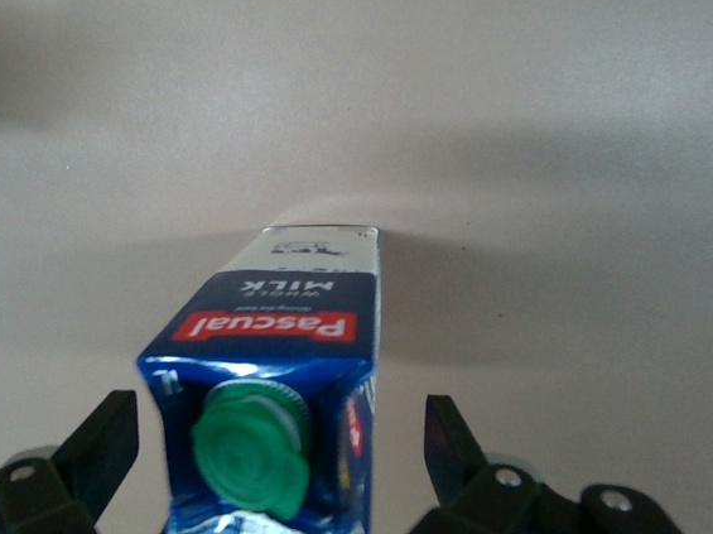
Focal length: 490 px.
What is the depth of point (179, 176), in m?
0.32
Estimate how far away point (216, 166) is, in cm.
32.0
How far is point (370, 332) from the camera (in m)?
0.15
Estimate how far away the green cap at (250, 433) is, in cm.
13.3
